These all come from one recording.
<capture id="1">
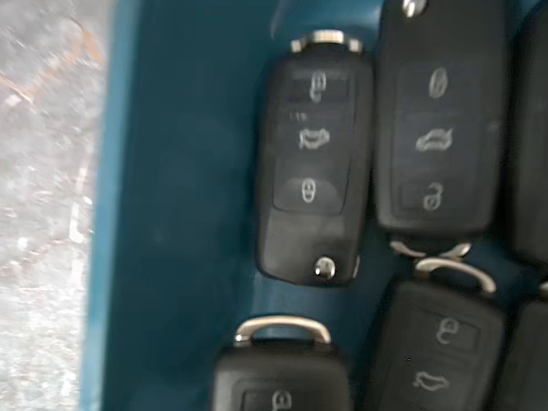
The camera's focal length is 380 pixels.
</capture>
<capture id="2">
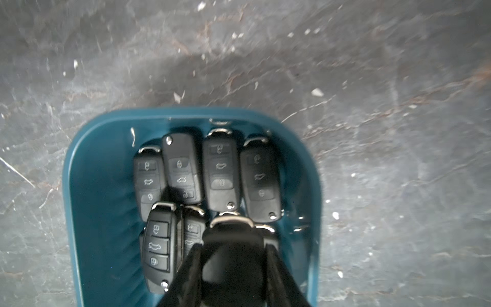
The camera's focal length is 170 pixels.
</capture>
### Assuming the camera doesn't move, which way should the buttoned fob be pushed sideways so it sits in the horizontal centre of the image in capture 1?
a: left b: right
a: left

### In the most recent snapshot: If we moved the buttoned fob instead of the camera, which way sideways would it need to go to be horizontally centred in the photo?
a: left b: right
b: right

